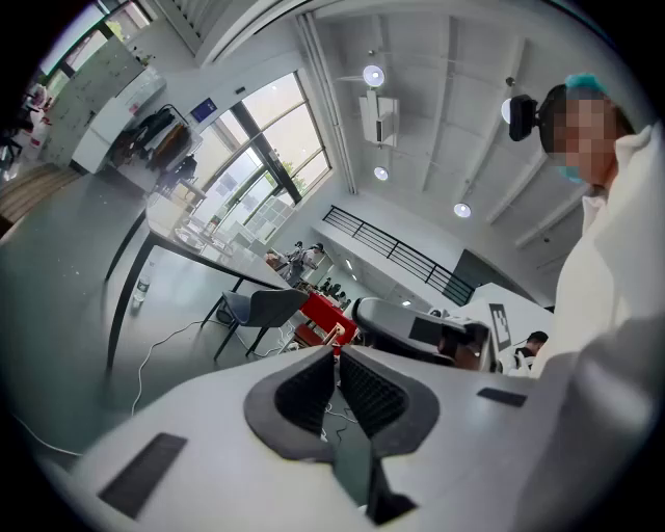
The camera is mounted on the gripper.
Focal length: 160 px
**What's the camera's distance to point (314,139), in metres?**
4.273

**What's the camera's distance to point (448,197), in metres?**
4.718

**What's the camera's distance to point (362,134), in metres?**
4.631

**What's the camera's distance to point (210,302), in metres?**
1.418

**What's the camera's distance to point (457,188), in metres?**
4.163

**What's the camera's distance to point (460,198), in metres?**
4.384

